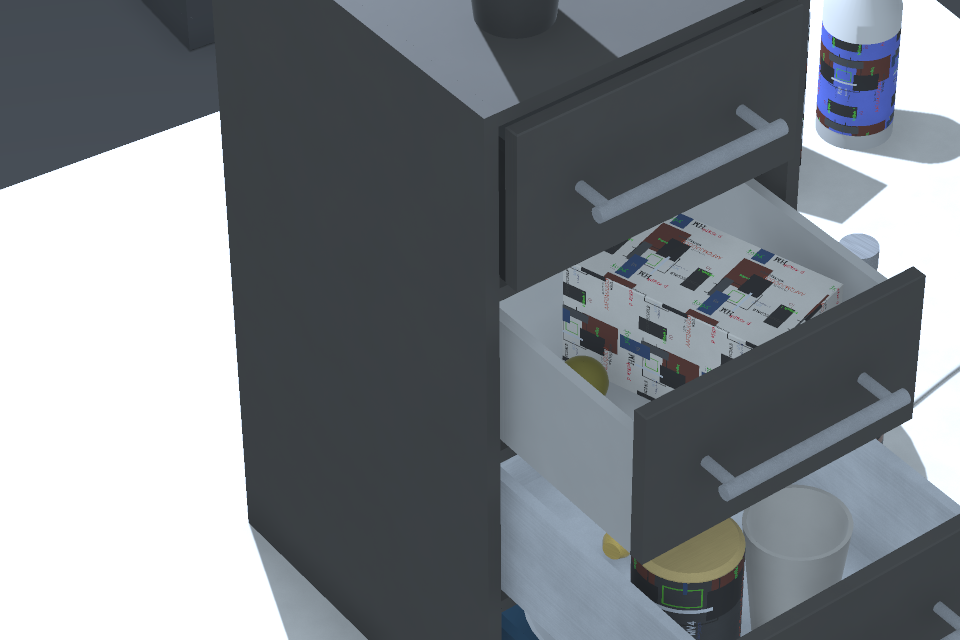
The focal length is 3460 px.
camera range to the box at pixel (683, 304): 2.25 m
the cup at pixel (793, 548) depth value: 2.32 m
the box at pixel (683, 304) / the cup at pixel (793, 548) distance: 0.19 m
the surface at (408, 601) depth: 2.46 m
